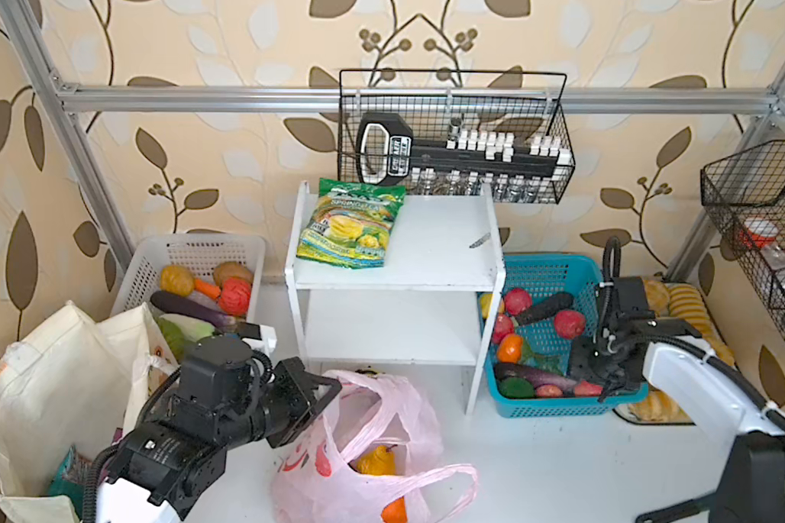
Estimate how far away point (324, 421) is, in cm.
67.5
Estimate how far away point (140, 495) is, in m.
0.478
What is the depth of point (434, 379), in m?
1.054
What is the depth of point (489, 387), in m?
0.940
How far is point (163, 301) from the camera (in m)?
1.137
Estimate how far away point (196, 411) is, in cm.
53.2
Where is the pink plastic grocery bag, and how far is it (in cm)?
(366, 482), 65.7 cm
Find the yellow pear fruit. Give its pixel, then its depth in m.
(381, 461), 0.880 m
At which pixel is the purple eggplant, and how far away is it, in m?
(167, 302), 1.136 m
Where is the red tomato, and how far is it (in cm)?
(235, 295), 109.1 cm
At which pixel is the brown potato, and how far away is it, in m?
(181, 282), 1.140 m
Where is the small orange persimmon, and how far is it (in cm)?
(509, 348), 104.5 cm
